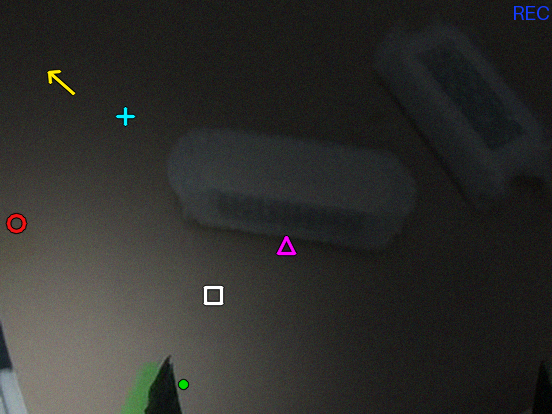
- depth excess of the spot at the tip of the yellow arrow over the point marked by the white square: 8.5 cm
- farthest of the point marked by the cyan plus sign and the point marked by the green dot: the point marked by the cyan plus sign
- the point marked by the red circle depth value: 51.8 cm
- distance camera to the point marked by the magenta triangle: 51.6 cm
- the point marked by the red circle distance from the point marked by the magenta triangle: 22.7 cm
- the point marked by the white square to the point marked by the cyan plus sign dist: 18.2 cm
